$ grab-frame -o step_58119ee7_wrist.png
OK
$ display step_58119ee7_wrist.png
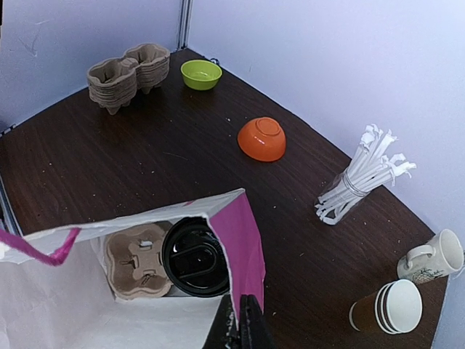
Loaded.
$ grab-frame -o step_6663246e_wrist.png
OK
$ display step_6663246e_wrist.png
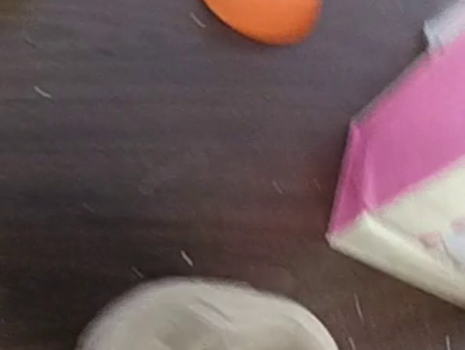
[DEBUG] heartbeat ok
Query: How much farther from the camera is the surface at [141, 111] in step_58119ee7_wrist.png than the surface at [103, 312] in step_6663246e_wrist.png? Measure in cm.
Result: 26.7 centimeters.
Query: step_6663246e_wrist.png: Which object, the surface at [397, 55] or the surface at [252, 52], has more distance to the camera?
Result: The surface at [397, 55].
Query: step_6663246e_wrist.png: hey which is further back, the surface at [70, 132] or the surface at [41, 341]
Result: The surface at [70, 132].
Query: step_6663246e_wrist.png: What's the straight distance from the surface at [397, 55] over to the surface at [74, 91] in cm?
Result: About 30.5 centimeters.
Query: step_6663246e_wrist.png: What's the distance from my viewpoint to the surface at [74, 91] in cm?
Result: About 34.9 centimeters.
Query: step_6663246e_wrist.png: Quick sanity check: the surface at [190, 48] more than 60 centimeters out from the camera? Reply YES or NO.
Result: NO.
